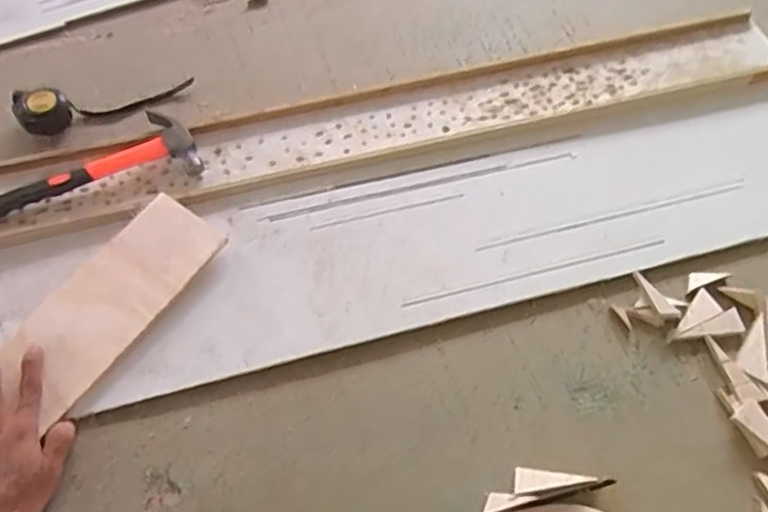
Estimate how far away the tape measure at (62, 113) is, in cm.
83.3
